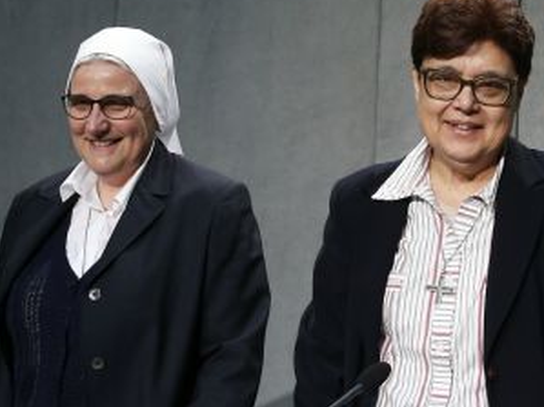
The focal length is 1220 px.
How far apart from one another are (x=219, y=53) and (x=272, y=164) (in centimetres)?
40

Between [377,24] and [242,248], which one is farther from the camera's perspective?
[377,24]

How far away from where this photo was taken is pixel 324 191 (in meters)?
3.67

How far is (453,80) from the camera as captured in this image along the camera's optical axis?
172 centimetres

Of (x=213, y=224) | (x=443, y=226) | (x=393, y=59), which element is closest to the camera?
(x=443, y=226)

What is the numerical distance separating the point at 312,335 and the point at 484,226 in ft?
1.02

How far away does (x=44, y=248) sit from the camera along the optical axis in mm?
2194

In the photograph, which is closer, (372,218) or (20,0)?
(372,218)

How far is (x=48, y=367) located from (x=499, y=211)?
2.65 feet

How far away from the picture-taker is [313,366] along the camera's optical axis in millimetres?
1827

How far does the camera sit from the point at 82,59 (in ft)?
7.27

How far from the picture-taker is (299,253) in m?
3.66

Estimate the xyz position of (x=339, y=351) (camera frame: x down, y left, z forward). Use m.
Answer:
(0.22, -0.10, 1.82)

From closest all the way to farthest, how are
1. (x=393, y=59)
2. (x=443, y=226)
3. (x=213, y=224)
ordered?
1. (x=443, y=226)
2. (x=213, y=224)
3. (x=393, y=59)

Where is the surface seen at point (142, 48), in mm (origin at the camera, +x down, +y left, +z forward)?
(-278, 231, 2185)

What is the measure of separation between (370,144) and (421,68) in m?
1.86

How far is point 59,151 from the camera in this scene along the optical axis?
158 inches

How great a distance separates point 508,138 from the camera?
1.80 meters

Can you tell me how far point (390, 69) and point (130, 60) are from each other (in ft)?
5.11

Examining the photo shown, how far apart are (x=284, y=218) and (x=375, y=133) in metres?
0.38

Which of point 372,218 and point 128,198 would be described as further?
point 128,198

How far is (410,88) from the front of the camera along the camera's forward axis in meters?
3.58

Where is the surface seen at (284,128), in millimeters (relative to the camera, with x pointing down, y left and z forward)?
(-230, -39, 3725)
